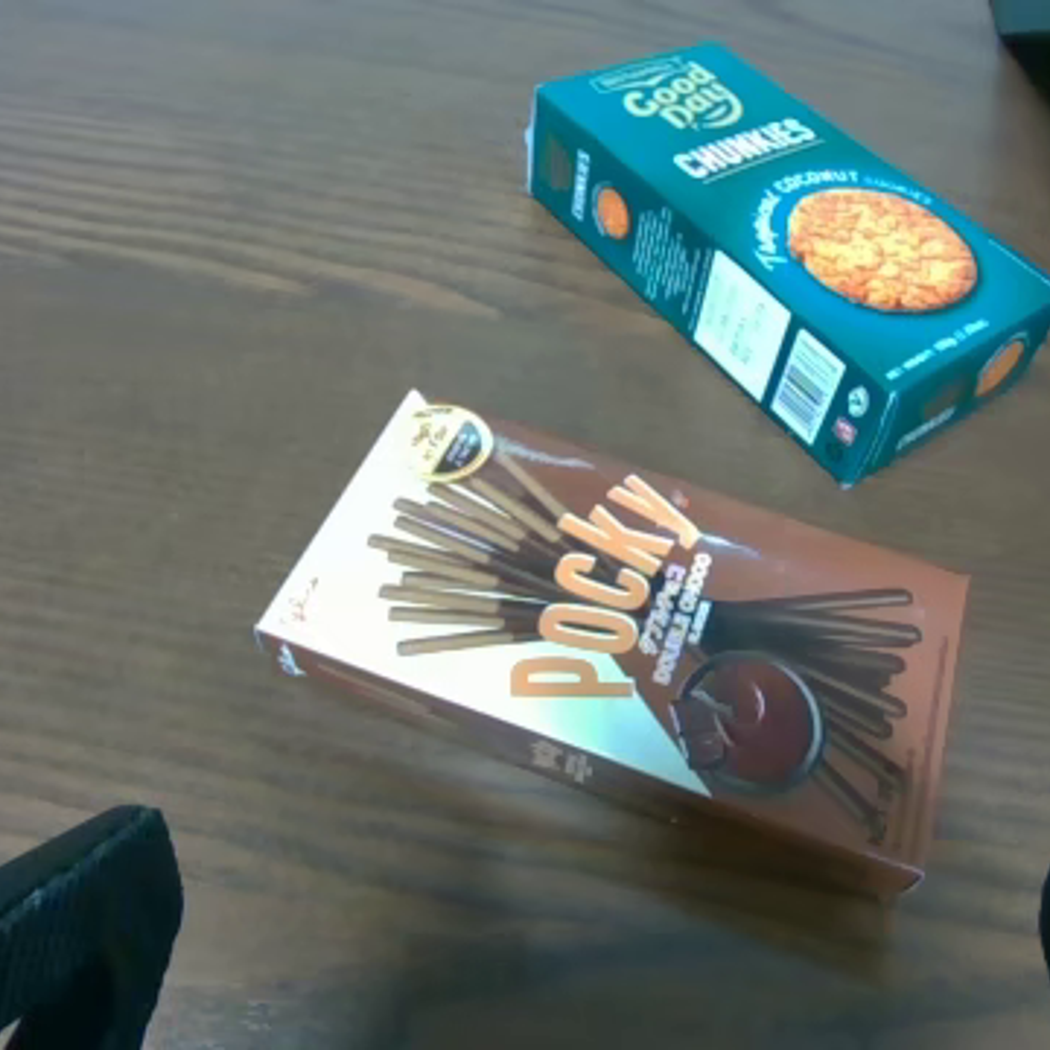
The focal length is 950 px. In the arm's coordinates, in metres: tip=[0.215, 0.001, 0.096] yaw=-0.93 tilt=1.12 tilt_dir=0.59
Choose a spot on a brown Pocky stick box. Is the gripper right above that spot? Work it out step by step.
Brown Pocky stick box: pixel (628, 672)
Going straight down, the gripper lands at: (537, 1044)
Offset right in the image: about 0.015 m
Offset up in the image: about 0.067 m
Image right, in the arm's axes = (cos(yaw), sin(yaw)) = (cos(-0.93), sin(-0.93)) = (0.598, -0.802)
Image up, in the arm's axes = (-sin(yaw), cos(yaw)) = (0.802, 0.598)
Move = offset right * image right + offset up * image up = 0.015 * (0.598, -0.802) + 0.067 * (0.802, 0.598) = (0.063, 0.028) m
New position = tip + move = (0.215, 0.001) + (0.063, 0.028) = (0.278, 0.029) m
Distance to move = sqrt(0.063^2 + 0.028^2) = 0.069 m
Lined up (within 0.02 m)? 0.069 >= 0.02, so no
